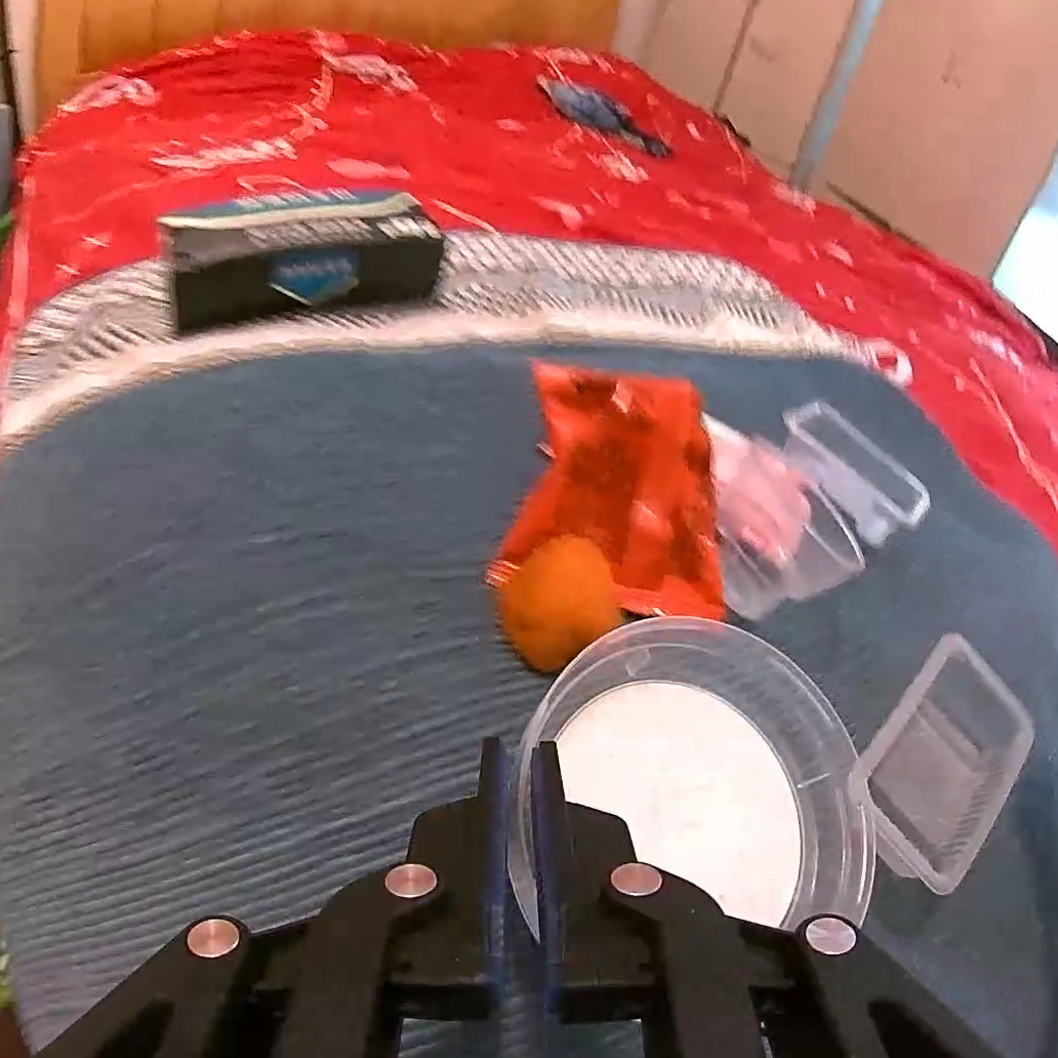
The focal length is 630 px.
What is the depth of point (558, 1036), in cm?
13.1
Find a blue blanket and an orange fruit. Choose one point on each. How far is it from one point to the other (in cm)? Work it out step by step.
Blue blanket: at (226, 601), depth ≈ 19.9 cm
Orange fruit: at (559, 611), depth ≈ 19.6 cm
Gap across the image ≈ 11.2 cm
Depth gap = 19.9 - 19.6 = 0.3 cm
Straight-line distance = √(gap across the image² + depth gap²) = √(11.2² + 0.3²) = 11.2 cm
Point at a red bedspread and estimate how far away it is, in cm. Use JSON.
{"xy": [718, 211], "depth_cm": 73.5}
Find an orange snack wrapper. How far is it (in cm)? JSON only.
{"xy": [631, 488], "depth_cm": 21.8}
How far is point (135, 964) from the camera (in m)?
0.13
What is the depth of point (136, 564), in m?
0.20
